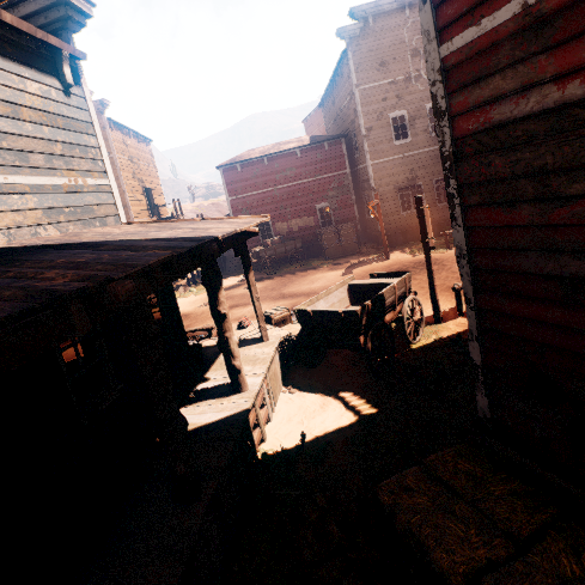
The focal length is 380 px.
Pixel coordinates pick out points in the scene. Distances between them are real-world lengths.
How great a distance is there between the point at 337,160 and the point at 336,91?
4.99 meters

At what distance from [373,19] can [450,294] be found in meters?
16.2

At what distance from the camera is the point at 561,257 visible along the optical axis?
3.27m

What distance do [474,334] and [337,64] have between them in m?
22.4

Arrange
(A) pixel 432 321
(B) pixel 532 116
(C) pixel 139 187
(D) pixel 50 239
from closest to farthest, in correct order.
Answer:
(B) pixel 532 116, (D) pixel 50 239, (A) pixel 432 321, (C) pixel 139 187

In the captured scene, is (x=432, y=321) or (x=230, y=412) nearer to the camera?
(x=230, y=412)

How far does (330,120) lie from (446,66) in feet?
91.5

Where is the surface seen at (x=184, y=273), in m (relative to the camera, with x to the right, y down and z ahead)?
(-1.26, -0.22, 4.34)

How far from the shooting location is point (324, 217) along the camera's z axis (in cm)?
2578

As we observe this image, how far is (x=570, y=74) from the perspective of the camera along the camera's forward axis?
9.16 feet

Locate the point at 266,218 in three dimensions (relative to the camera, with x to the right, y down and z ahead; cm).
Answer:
(-60, -162, 826)

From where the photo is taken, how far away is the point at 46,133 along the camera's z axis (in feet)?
17.0

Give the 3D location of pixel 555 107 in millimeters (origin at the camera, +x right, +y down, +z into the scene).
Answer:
(1910, -1361, 2922)

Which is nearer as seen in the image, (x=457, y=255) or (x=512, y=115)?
(x=512, y=115)

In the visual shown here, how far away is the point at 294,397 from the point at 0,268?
6.29m

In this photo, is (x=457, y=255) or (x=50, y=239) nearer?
(x=457, y=255)

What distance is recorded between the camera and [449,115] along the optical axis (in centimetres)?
376

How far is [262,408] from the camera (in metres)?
7.37

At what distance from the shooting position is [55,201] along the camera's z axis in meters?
5.18

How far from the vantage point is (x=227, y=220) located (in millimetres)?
7614

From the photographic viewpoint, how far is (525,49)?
2974 millimetres

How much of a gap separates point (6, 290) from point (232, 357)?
439cm

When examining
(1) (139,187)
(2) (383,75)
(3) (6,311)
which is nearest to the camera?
(3) (6,311)
